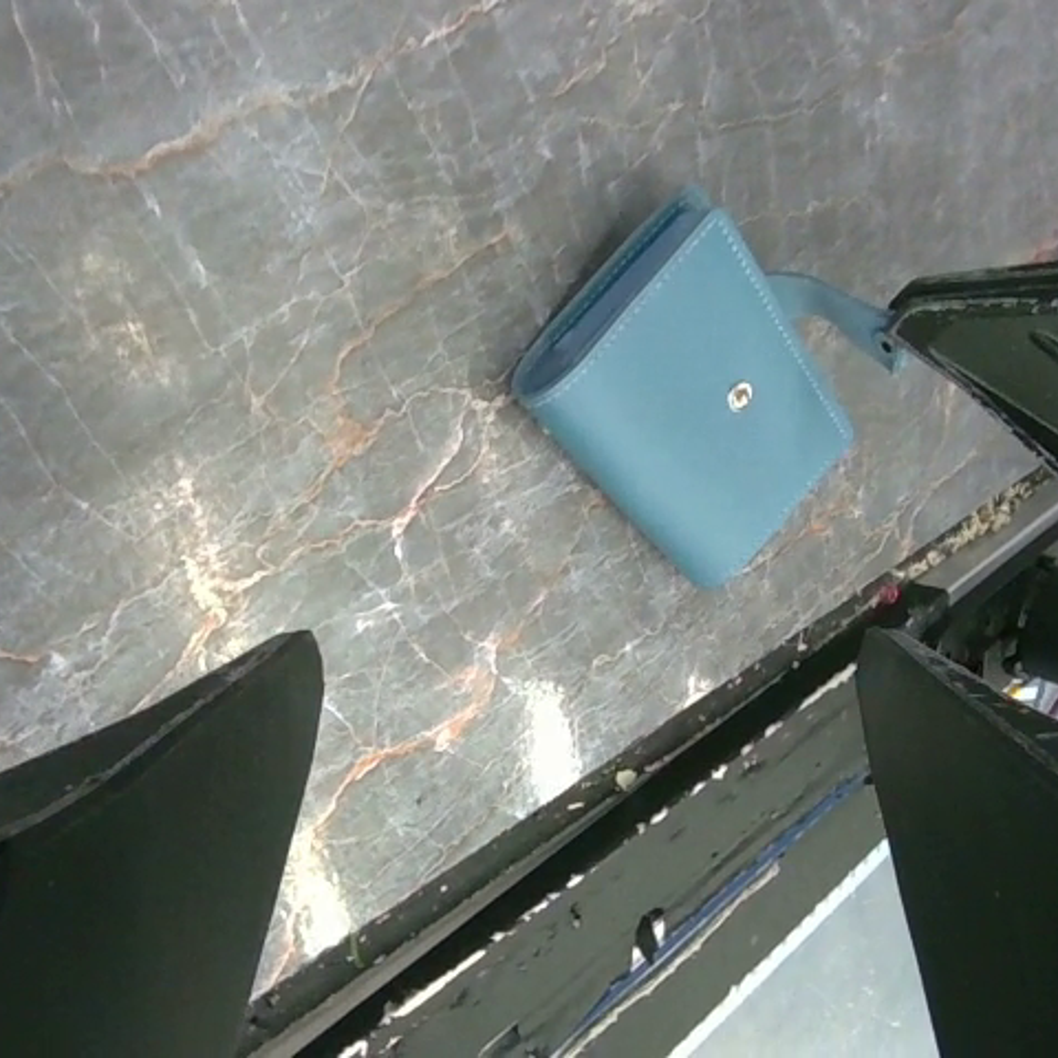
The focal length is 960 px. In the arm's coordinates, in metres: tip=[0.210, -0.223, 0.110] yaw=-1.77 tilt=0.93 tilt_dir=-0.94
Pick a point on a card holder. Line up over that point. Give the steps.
Card holder: at (671, 386)
Spot straight below the gripper: (294, 531)
Offset right in the picture ~ 0.101 m
Offset up in the picture ~ 0.029 m
Picture right, in the arm's axes = (cos(yaw), sin(yaw)) = (cos(-1.77), sin(-1.77)) = (-0.198, -0.980)
Picture up, in the arm's axes = (-sin(yaw), cos(yaw)) = (0.980, -0.198)
Move = offset right * picture right + offset up * picture up = 0.101 * (-0.198, -0.980) + 0.029 * (0.980, -0.198) = (0.008, -0.105) m
Target = tip + move = (0.210, -0.223) + (0.008, -0.105) = (0.218, -0.328) m
Distance to move = sqrt(0.008**2 + (-0.105)**2) = 0.105 m
Lined up before moving (within 0.02 m)? 0.105 >= 0.02, so no
